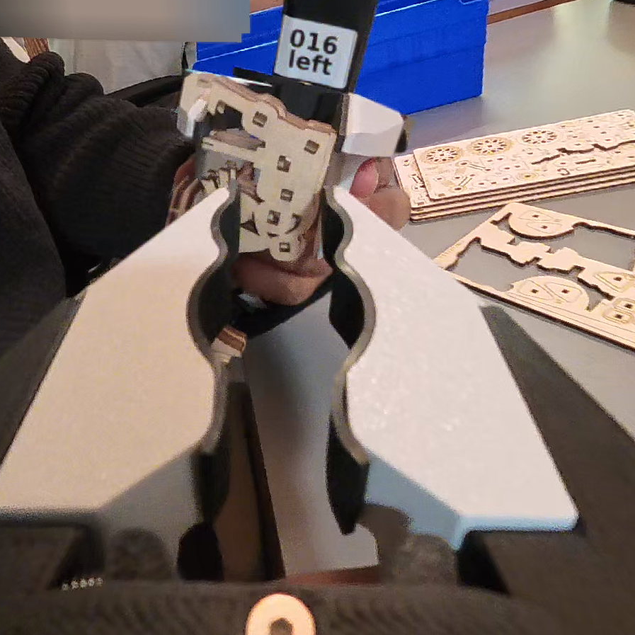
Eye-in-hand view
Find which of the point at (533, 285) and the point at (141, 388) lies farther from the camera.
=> The point at (533, 285).
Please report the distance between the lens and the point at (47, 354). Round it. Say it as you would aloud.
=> Eight centimetres.
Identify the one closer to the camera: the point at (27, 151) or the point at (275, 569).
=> The point at (275, 569).
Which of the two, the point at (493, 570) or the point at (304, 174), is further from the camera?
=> The point at (304, 174).
